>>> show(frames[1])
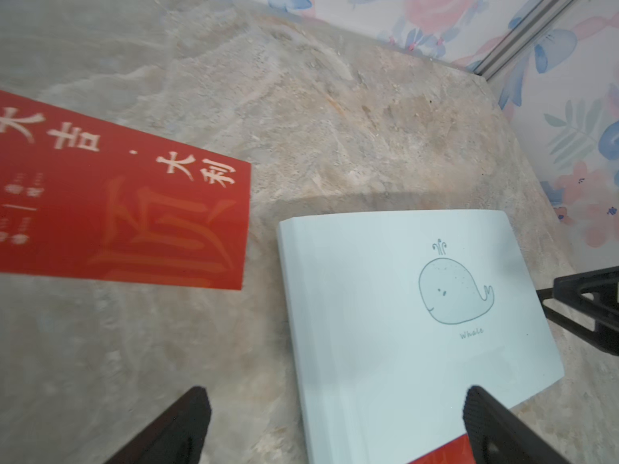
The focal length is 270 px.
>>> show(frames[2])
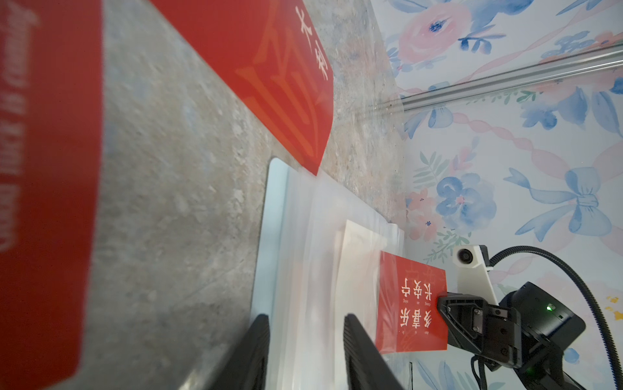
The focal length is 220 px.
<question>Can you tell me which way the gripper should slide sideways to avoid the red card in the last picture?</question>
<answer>left</answer>
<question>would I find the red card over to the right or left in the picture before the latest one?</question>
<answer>left</answer>
